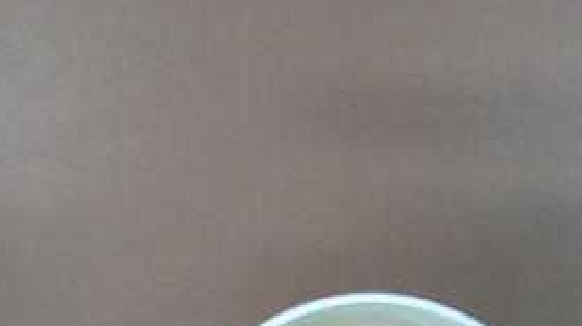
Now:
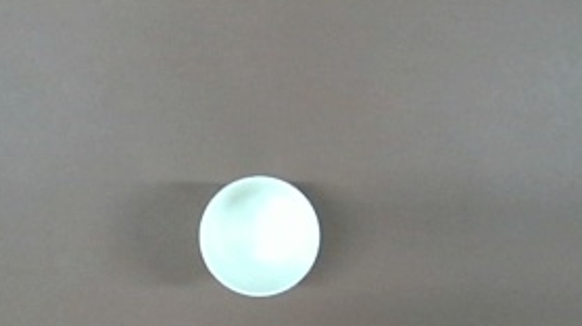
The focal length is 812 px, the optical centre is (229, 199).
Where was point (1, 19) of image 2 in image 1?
out of view
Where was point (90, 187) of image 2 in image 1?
out of view
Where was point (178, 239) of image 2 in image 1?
out of view
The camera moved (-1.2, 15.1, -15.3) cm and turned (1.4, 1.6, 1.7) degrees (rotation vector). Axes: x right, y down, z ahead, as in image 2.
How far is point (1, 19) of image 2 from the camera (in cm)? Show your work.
In image 1: out of view, so can't triangulate
Depth by eye: about 58.2 cm
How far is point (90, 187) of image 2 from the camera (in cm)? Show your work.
In image 1: out of view, so can't triangulate
Depth by eye: about 59.4 cm
